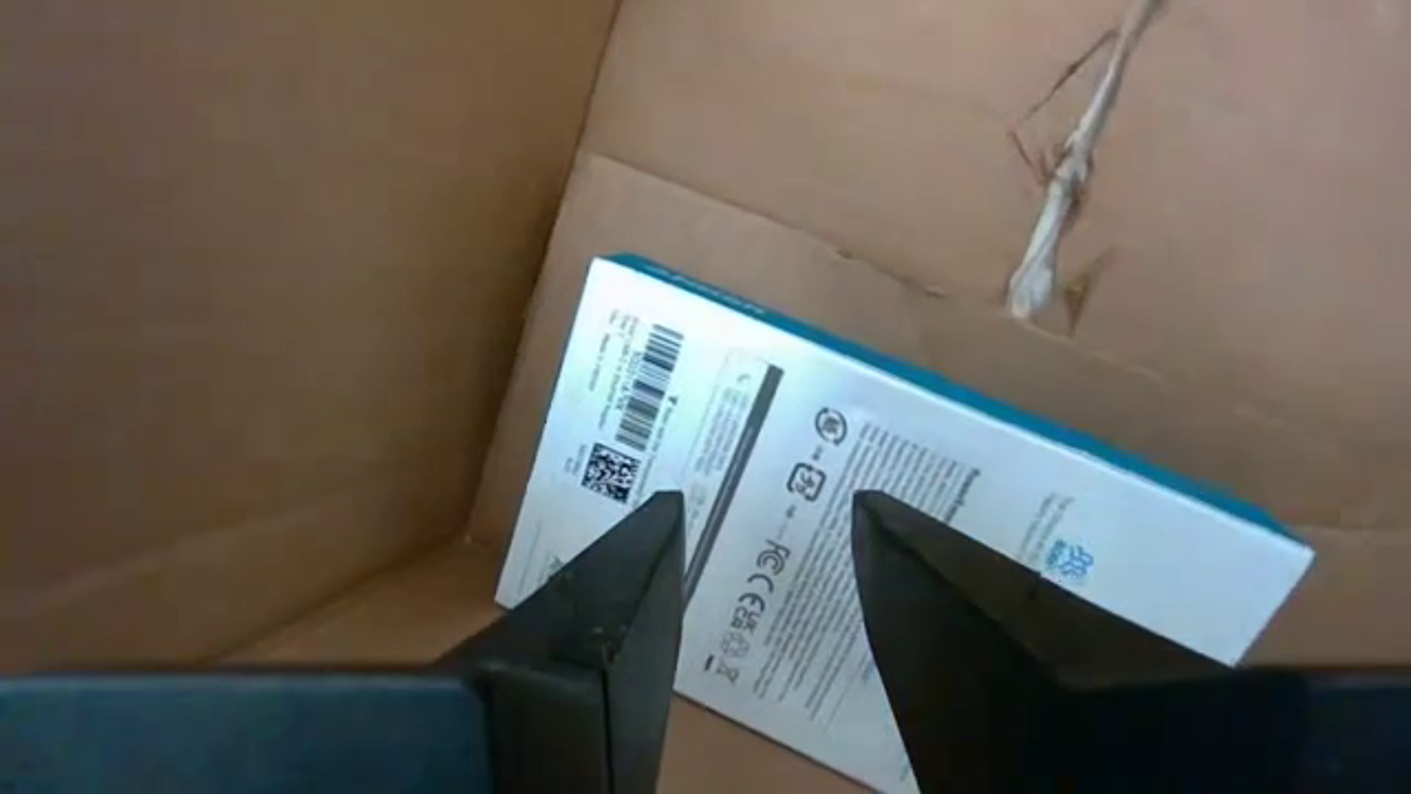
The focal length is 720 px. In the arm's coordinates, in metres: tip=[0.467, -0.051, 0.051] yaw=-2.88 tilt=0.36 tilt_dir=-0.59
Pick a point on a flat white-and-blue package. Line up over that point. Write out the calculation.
Flat white-and-blue package: at (995, 508)
Going straight down, the gripper lands at: (798, 493)
Offset right in the picture ≈ 0.035 m
Offset up in the picture ≈ -0.001 m
Picture right, in the arm's axes = (cos(yaw), sin(yaw)) = (cos(-2.88), sin(-2.88)) = (-0.966, -0.259)
Picture up, in the arm's axes = (-sin(yaw), cos(yaw)) = (0.259, -0.966)
Move = offset right × picture right + offset up × picture up = 0.035 × (-0.966, -0.259) + (-0.001) × (0.259, -0.966) = (-0.034, -0.008) m
Target = tip + move = (0.467, -0.051) + (-0.034, -0.008) = (0.433, -0.059) m
Length of the move = √((-0.034)² + (-0.008)²) = 0.035 m
Lined up before moving (within 0.02 m)? 0.035 ≥ 0.02, so no
